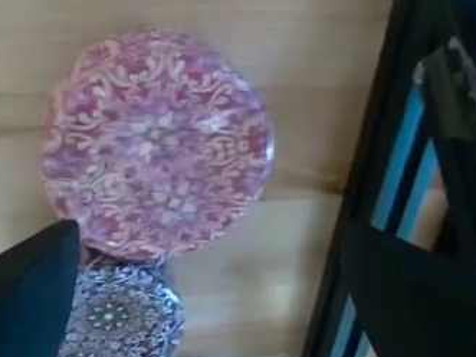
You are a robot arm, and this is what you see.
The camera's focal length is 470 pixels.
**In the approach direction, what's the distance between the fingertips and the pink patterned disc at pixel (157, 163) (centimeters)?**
Roughly 1.8 centimeters.

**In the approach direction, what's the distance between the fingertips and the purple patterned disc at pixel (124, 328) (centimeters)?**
Roughly 2.4 centimeters.

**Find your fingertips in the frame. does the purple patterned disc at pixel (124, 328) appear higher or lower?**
In the frame, the purple patterned disc at pixel (124, 328) appears lower than the fingertips.

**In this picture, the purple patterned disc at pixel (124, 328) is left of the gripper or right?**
Left, I think.

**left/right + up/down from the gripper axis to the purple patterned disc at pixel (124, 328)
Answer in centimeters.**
Shift 2.6 centimeters left and 4.6 centimeters down.

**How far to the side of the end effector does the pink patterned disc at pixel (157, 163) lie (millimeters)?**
I'd say 14 millimeters left.

